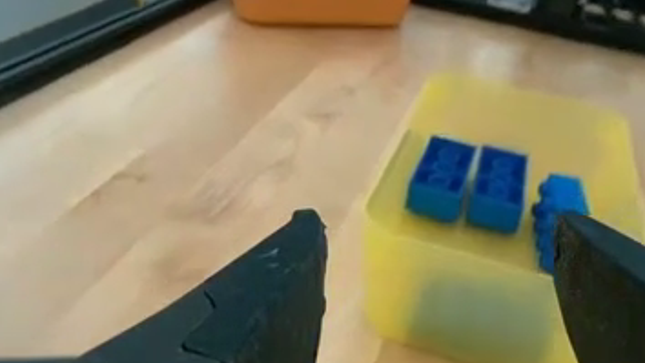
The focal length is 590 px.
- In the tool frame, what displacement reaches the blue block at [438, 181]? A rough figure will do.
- Measured from the fingertips in the gripper frame, the blue block at [438, 181] lies 1 in to the right, 4 in down and 9 in forward.
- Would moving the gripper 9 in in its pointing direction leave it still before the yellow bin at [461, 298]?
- No
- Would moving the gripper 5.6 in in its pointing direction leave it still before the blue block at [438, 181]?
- Yes
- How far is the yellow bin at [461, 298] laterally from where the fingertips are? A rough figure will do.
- The TCP must translate sideways to align with the yellow bin at [461, 298], by 1 in to the right.
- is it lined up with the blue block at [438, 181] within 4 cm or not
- No
